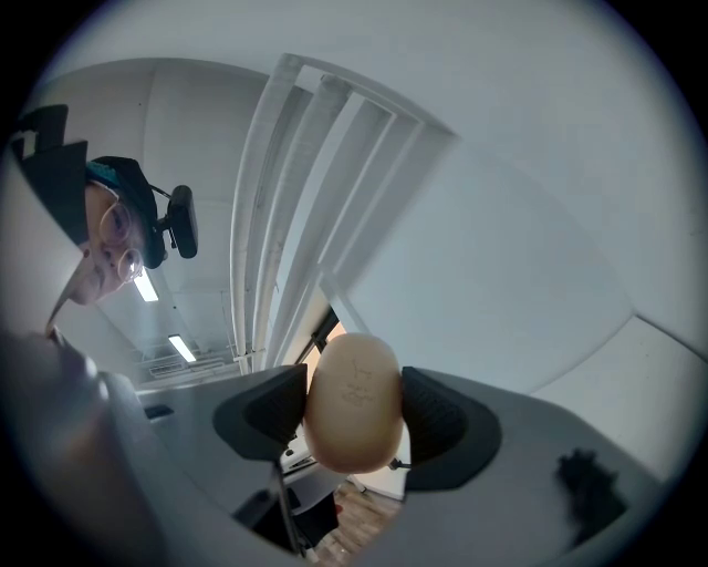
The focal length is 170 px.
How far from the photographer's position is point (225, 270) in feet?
7.244

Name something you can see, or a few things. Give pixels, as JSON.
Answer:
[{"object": "soap", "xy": [351, 401]}]

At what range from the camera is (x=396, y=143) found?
609mm

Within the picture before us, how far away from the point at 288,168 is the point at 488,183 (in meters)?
0.809

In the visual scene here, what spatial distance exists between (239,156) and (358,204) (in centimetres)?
165.0

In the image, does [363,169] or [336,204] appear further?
[336,204]

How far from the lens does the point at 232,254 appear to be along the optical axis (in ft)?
2.700

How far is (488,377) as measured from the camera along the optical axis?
0.460 metres

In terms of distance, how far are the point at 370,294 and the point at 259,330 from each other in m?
1.347

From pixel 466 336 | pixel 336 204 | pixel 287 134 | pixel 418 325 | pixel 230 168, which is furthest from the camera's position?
pixel 230 168

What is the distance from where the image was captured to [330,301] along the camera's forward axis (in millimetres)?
1031

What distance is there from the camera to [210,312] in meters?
2.603

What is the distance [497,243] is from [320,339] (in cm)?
172.6

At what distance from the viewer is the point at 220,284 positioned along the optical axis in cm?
233.0

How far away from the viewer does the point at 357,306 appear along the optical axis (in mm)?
919

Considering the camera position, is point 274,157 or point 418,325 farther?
point 274,157

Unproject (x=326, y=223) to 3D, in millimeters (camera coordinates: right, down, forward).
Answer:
(-186, -393, 1027)

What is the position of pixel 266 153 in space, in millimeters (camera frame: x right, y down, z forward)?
(-374, -545, 541)
